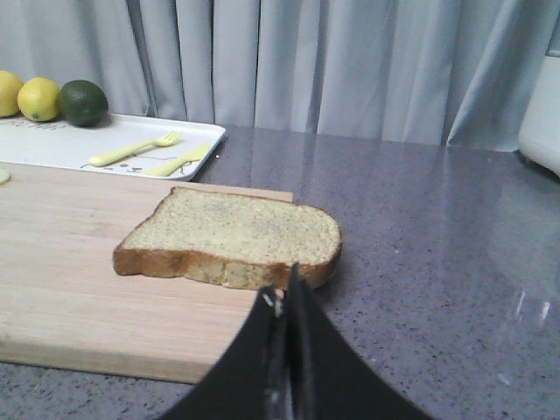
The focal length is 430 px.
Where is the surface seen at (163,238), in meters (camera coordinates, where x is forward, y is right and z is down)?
(0.285, -0.075, 0.025)

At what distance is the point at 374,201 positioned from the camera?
0.480 m

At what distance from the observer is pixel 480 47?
0.702m

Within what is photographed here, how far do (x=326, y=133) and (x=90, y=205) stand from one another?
48.8 cm

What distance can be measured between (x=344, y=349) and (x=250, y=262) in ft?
0.616

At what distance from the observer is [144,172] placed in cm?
46.7

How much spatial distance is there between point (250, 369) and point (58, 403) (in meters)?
0.171

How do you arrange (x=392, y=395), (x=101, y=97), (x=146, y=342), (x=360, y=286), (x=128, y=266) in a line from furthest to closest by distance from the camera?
(x=101, y=97)
(x=360, y=286)
(x=128, y=266)
(x=146, y=342)
(x=392, y=395)

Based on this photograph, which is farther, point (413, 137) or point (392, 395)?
point (413, 137)

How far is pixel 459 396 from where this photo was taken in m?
0.225

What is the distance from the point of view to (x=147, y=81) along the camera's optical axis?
75.1 cm

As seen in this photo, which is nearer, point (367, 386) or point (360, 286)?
point (367, 386)

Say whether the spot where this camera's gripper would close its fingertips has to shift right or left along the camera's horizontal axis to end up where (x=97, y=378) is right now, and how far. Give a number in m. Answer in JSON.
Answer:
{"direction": "left", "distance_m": 0.092}

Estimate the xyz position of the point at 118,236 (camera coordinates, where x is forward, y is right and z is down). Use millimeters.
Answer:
(320, -117, 27)

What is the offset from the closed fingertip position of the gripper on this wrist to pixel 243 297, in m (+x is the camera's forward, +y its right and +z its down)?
(0.146, -0.024, 0.027)

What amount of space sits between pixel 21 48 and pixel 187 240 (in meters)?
0.660

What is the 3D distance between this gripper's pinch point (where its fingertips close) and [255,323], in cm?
2.7

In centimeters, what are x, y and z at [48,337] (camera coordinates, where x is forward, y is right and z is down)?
(21.7, -11.4, 6.9)

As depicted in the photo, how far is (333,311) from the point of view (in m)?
0.284

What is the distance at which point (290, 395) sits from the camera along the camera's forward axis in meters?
0.104

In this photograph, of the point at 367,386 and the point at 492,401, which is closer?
the point at 367,386

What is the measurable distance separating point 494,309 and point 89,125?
22.93 inches

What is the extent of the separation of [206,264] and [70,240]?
0.110 meters

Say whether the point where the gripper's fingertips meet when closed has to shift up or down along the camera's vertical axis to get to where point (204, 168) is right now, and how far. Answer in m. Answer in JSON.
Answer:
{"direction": "up", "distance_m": 0.071}

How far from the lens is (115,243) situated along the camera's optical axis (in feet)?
1.016

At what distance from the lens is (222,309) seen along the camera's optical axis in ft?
0.819

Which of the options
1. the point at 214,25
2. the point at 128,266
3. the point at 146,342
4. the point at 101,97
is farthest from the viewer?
the point at 214,25
